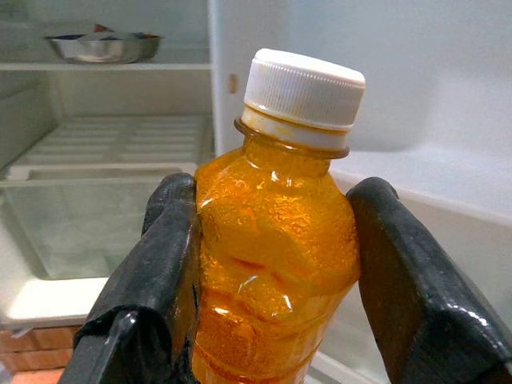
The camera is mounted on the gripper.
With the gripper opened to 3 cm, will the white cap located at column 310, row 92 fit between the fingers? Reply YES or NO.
YES.
